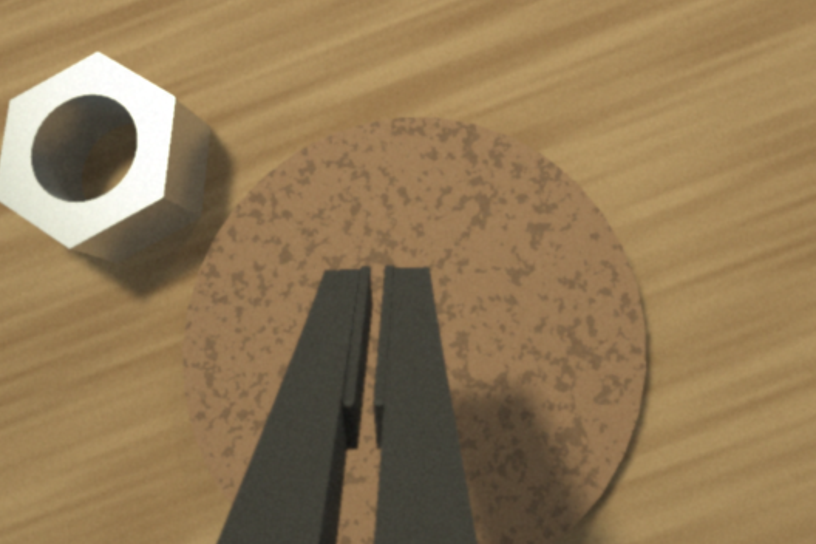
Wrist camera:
- How much more must the gripper move forward for its fingers to be level with the nut in mm? Leave out the unit.
= 60
- need the TCP aimed at the coaster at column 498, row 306, camera frame up or down?
= down
- With a tolerance of 39 mm, is the gripper pointed at the nut? Reply YES or NO.
= NO
- Where is point column 589, row 44 vertically relative to where my hand is pointing, in the wrist camera image in mm?
= up 21
- Which side would I find the coaster on relative to my fingers, left or right?
= right
- Point column 634, row 153: still ahead of the fingertips after they advance 90 mm in the direction they face? Reply YES or NO.
= NO
- Figure out the distance from the fingertips to point column 218, row 144. (Unit: mm) Leave out the unit.
= 77
- Need the left-right offset of point column 589, row 44 wrt the fingertips. (Unit: mm)
= right 46
